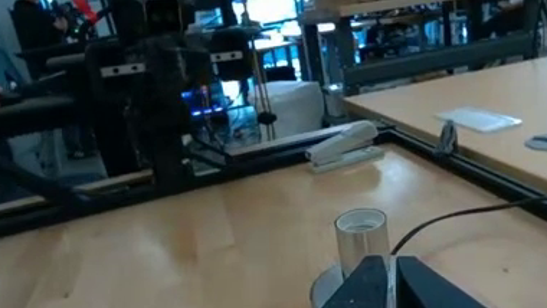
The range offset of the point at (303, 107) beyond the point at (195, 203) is 191.3 centimetres.
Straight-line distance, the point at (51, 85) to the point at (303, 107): 161.5 centimetres.
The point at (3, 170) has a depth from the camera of 69.6 centimetres.
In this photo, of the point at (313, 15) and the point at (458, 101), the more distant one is the point at (313, 15).
